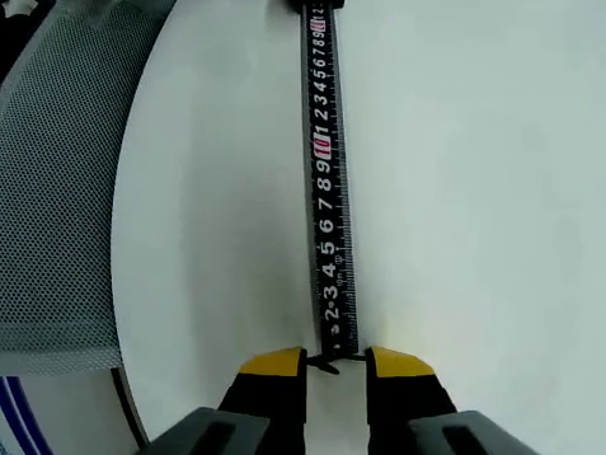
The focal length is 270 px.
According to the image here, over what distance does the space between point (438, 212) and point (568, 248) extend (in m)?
0.092

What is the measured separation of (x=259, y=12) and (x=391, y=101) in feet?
0.491

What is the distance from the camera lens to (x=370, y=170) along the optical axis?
0.443 ft

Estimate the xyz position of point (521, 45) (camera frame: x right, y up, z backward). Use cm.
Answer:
(16.1, 14.2, -11.7)

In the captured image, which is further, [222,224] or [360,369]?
[222,224]

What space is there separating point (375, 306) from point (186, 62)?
23.5 centimetres

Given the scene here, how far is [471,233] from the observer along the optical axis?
0.118 m

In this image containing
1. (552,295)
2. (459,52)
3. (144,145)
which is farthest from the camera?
(144,145)

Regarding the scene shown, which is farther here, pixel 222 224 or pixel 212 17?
pixel 212 17

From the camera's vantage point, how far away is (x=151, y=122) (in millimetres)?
182

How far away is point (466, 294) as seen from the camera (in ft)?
0.377

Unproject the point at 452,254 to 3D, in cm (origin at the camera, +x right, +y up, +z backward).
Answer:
(7.5, -1.4, -11.9)

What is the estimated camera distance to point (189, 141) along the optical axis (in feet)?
0.549

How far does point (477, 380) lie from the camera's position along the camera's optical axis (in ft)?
0.350

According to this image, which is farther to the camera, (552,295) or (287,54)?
(287,54)

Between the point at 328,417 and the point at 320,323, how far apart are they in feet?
0.198

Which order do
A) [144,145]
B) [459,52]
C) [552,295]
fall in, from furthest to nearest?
1. [144,145]
2. [459,52]
3. [552,295]

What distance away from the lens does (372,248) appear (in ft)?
0.426

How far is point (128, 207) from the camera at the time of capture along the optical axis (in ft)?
0.577

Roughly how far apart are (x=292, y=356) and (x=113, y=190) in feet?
0.657

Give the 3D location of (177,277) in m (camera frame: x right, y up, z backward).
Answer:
(-0.081, -0.032, -0.156)

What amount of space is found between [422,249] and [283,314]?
0.259 feet

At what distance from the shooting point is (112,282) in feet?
0.569
